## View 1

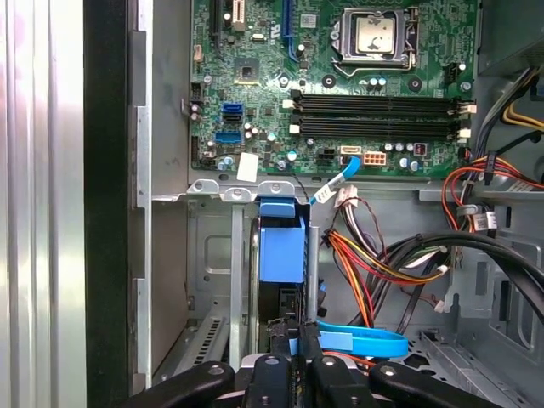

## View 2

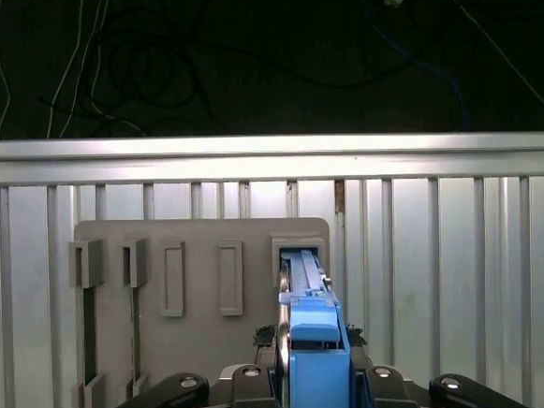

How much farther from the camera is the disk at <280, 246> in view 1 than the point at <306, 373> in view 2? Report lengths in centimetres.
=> 3.9 cm
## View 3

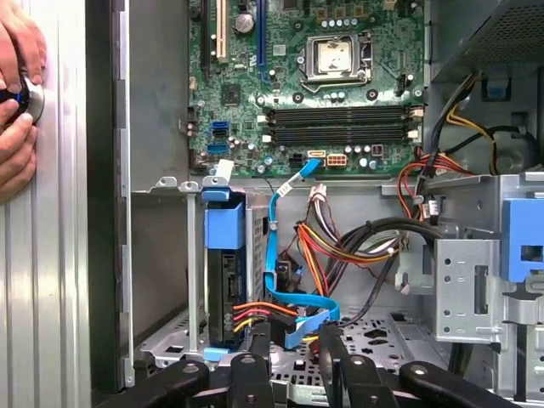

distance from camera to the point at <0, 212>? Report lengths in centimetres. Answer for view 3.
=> about 43.8 cm
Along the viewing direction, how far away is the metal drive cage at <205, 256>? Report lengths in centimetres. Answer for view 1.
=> about 32.0 cm
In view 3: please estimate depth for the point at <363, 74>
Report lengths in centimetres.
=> about 34.2 cm
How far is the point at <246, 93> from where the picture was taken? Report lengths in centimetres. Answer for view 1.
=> about 29.8 cm
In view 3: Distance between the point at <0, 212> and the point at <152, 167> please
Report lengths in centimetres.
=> about 28.5 cm
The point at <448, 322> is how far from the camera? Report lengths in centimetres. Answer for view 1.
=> about 31.8 cm
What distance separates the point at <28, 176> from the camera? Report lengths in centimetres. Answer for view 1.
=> about 29.1 cm
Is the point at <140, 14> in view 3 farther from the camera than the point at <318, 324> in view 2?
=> yes
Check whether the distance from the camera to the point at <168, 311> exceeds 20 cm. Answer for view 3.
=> yes
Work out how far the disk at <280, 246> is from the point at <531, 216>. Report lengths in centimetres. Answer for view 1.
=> about 18.3 cm
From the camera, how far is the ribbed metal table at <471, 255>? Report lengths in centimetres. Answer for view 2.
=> about 31.1 cm
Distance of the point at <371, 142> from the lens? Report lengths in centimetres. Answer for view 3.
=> about 34.2 cm
